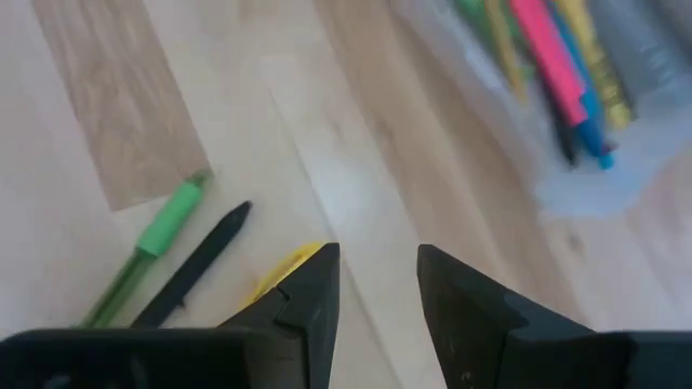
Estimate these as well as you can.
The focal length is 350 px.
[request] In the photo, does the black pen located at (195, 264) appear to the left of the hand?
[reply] Yes
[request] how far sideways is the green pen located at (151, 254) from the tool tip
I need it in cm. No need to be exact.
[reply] 9 cm to the left
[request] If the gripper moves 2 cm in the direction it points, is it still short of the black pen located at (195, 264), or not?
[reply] Yes
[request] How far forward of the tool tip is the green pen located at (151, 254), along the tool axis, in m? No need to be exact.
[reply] 0.03 m
